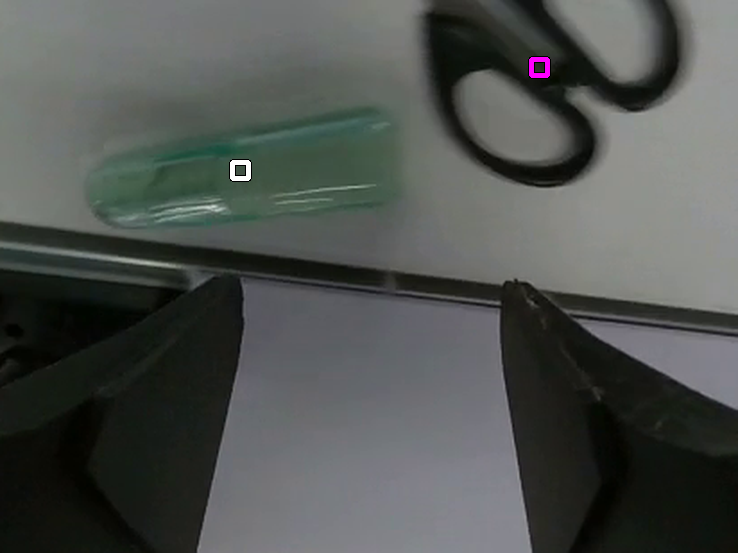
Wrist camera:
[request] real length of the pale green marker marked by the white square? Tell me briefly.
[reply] Maybe 8.5 cm.
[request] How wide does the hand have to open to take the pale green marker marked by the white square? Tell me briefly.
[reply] 2.5 cm
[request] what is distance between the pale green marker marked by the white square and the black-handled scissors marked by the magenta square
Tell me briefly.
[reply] Roughly 8.3 cm.
